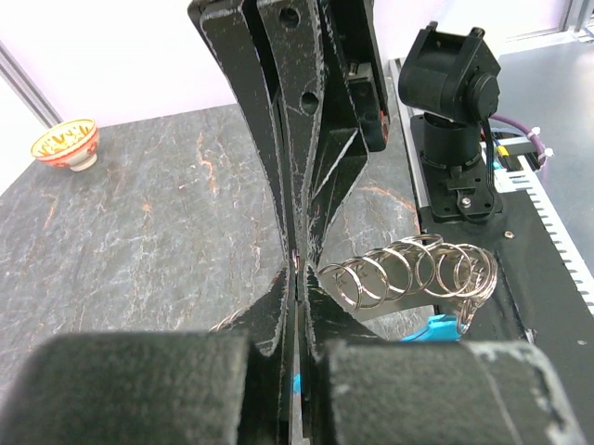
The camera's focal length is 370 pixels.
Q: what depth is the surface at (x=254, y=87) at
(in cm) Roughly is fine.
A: 15
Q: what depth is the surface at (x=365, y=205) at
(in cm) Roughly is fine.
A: 43
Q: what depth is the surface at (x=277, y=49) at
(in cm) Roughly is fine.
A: 13
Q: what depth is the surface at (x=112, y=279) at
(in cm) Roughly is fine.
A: 44
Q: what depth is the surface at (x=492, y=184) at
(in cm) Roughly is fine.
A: 39
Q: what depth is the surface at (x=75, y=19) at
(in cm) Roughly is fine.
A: 63
